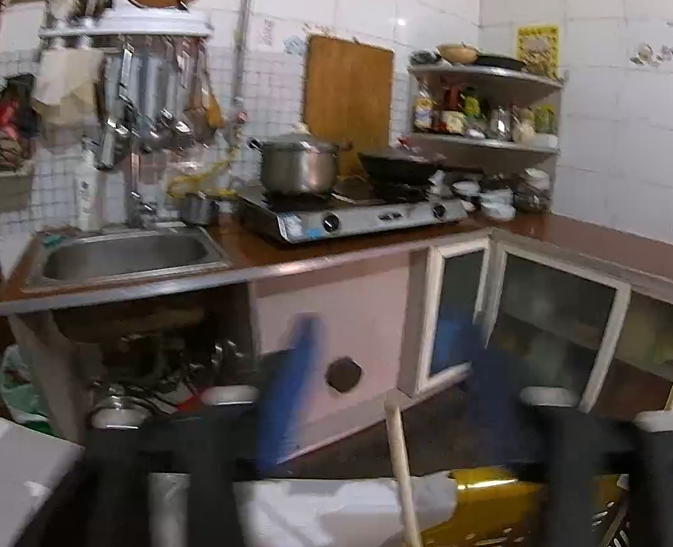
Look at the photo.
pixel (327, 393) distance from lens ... 1234 millimeters.
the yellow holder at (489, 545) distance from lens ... 177 millimeters.
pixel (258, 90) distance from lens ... 1294 millimeters.
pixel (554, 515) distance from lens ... 52 millimeters.
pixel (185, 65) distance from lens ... 1092 millimeters.
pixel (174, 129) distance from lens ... 1110 millimeters.
